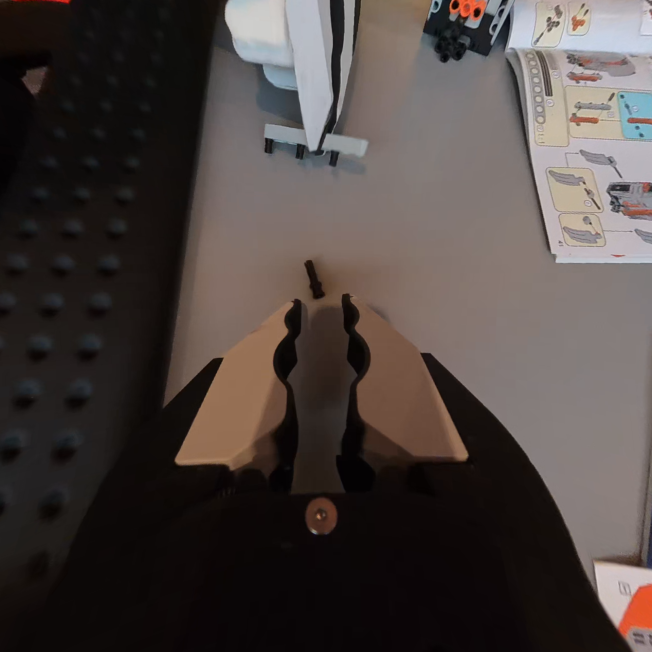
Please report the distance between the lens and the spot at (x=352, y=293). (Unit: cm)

16.5

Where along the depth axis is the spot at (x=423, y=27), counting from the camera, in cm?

22.1

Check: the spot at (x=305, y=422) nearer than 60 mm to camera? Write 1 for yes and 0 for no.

0

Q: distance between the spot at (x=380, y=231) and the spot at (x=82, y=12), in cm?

25.8

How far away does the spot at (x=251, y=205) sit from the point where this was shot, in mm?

179

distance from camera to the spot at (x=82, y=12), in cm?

19.0

